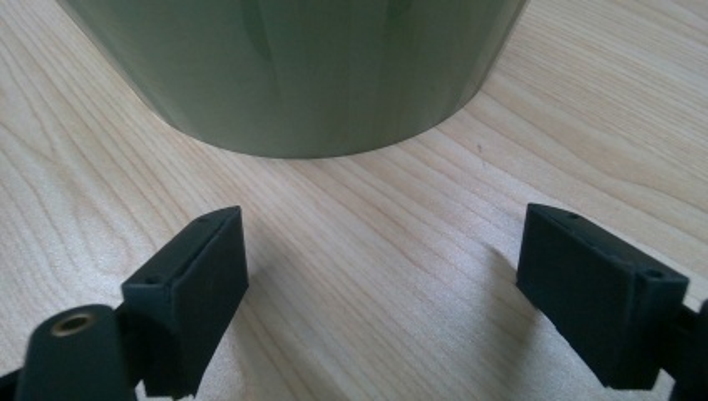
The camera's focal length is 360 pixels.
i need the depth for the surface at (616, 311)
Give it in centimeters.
6cm

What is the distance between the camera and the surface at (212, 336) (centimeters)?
7cm

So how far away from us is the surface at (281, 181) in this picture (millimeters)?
118mm

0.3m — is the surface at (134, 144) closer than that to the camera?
yep

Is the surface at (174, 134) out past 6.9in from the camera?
nope

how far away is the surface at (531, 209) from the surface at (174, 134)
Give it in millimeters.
116mm

